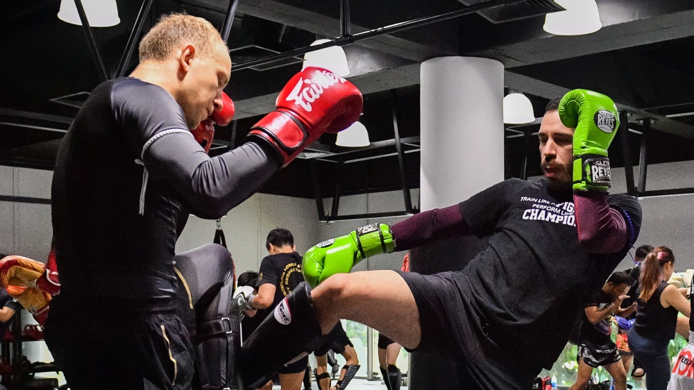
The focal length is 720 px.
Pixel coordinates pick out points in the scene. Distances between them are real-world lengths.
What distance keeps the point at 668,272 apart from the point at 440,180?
2.34 m

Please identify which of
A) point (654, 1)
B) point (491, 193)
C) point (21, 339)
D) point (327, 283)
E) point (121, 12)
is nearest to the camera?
point (327, 283)

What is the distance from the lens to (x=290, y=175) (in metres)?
12.4

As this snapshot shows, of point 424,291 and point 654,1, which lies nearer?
point 424,291

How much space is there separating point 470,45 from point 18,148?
6175mm

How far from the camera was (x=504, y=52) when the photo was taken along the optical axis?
5848 millimetres

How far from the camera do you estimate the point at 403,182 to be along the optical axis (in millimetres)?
8578

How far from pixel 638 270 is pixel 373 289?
17.1 ft

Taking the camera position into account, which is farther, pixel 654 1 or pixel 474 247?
pixel 654 1

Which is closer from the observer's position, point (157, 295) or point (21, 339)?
point (157, 295)

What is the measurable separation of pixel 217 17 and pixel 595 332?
4630mm

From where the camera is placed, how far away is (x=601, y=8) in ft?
17.5

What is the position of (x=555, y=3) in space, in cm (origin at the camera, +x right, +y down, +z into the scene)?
(136, -125, 467)

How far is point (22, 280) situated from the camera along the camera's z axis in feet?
13.1

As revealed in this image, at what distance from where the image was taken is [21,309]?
892cm

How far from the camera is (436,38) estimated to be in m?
5.73

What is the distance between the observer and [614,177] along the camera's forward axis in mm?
9734

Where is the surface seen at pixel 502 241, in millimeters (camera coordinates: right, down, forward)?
(592, 179, 2740)

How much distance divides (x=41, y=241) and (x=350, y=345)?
169 inches

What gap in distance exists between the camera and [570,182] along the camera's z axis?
9.23 ft

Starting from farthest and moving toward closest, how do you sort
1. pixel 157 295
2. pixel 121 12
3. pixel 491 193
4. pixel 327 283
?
pixel 121 12
pixel 491 193
pixel 327 283
pixel 157 295

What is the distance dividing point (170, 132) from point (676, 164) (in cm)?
888

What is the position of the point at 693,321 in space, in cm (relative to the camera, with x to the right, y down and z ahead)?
(239, 87, 495)
